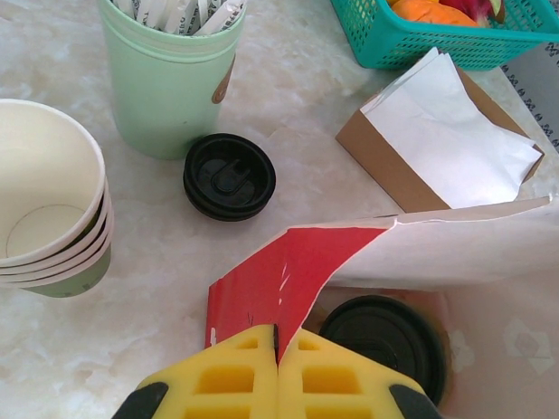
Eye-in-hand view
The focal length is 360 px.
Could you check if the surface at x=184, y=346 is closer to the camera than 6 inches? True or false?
False

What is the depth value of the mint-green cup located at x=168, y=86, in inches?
10.8 inches

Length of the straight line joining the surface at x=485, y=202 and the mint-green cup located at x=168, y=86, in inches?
14.7 inches

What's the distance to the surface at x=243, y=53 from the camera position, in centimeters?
46.1 centimeters

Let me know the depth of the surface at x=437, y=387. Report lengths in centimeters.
21.4 centimeters

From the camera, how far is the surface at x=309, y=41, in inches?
20.1 inches

